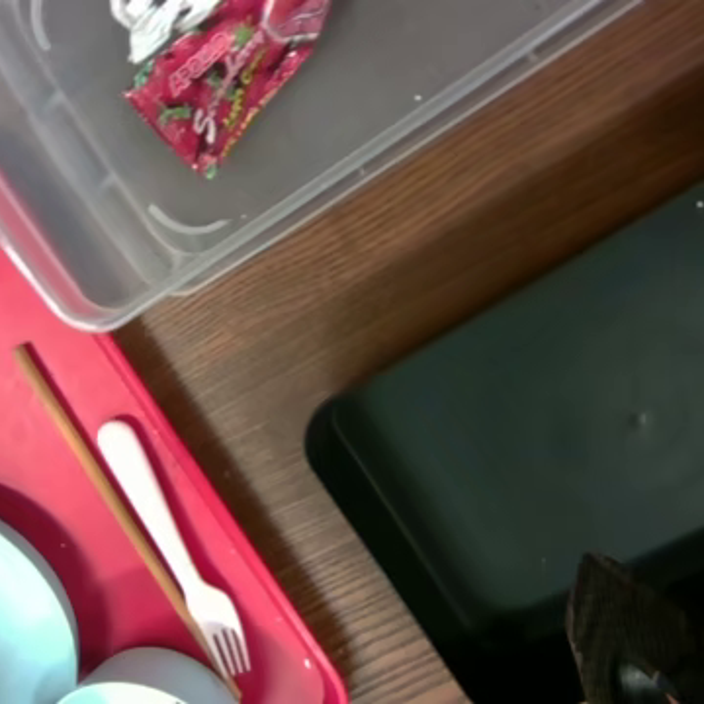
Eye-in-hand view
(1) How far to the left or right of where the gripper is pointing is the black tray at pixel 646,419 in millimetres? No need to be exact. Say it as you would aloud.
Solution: Right by one hundred seventy-seven millimetres
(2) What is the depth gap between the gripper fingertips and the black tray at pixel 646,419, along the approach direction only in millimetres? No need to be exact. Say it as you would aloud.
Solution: One hundred eighty-four millimetres
